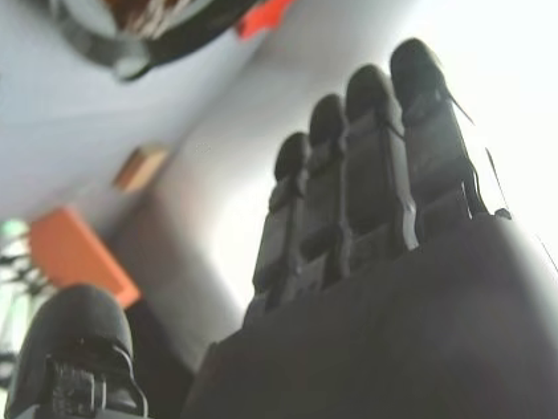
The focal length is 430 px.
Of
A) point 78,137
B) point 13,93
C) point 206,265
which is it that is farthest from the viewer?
point 206,265

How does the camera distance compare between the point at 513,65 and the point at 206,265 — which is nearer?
the point at 513,65

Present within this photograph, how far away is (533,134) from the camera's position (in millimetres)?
363

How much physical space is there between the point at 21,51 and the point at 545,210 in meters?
0.41

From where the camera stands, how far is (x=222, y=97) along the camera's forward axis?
0.46 meters

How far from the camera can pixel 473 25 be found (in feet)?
1.14

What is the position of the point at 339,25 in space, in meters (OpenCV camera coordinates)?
(0.054, -0.162, 0.388)

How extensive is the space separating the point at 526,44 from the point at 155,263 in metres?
0.49

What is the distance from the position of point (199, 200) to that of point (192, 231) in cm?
4.5

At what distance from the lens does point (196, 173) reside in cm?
50.7

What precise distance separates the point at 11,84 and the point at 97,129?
0.10 metres

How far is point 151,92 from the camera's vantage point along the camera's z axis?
358 millimetres

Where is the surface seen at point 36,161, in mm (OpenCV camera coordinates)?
(-178, -35, 329)

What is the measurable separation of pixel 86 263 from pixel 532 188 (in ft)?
1.35

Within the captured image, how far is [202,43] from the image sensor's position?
30.9cm

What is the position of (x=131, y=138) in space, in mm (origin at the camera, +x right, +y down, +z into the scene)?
(-132, -64, 401)

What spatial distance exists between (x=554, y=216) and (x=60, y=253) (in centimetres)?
44.9

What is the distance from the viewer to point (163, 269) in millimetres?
592

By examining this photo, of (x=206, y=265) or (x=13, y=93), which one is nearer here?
(x=13, y=93)

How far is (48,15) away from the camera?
228 mm

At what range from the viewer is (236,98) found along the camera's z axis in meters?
0.45

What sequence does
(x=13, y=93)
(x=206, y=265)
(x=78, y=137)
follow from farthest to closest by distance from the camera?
(x=206, y=265) → (x=78, y=137) → (x=13, y=93)

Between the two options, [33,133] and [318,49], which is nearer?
[33,133]
